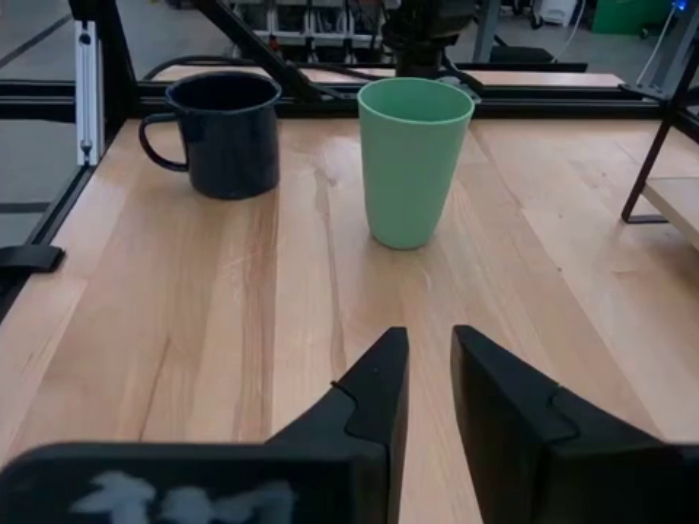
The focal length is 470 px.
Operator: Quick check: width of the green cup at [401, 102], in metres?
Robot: ~0.071 m
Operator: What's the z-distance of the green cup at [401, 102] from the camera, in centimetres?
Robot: ~38.2 cm
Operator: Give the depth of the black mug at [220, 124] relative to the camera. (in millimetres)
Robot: ~391 mm
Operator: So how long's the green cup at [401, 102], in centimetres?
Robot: ~13.4 cm
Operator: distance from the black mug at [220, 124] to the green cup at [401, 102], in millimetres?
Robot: ~151 mm
